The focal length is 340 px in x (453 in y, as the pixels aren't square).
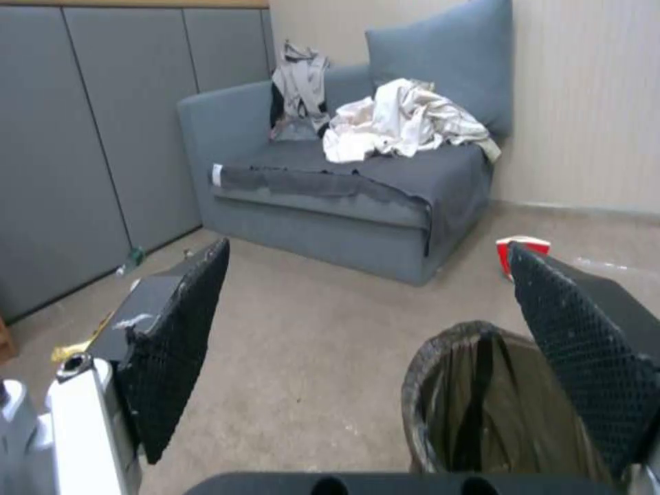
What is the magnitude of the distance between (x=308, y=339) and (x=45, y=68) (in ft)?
4.63

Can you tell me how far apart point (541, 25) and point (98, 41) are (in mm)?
1899

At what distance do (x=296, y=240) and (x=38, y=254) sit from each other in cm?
114.3

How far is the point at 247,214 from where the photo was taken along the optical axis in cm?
166.0

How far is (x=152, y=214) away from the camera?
179.3cm

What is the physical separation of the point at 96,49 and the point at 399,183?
56.78 inches

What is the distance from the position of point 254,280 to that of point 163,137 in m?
0.87

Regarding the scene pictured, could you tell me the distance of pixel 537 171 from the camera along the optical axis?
58.60 inches

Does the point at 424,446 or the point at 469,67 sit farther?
the point at 469,67

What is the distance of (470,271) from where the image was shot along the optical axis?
118.6cm

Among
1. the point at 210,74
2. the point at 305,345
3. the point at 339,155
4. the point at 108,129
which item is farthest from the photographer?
the point at 210,74

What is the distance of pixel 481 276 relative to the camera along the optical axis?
1153mm

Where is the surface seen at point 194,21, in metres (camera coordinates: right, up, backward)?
(-0.730, 0.929, -1.780)

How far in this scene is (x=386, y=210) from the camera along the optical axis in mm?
1119

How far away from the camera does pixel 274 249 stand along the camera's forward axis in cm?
160.3

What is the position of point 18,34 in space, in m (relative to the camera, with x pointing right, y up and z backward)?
(-1.232, 0.648, -1.312)

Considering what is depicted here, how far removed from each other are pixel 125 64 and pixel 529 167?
75.51 inches

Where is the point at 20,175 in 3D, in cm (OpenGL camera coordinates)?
(-128.8, 24.2, -137.8)

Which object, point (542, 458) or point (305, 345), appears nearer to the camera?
point (542, 458)

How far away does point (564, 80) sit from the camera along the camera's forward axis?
1.34m

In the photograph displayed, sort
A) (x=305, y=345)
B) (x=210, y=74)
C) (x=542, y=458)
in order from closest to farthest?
1. (x=542, y=458)
2. (x=305, y=345)
3. (x=210, y=74)

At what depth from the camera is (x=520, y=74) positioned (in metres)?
1.42

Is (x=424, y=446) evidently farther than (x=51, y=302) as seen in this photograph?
No
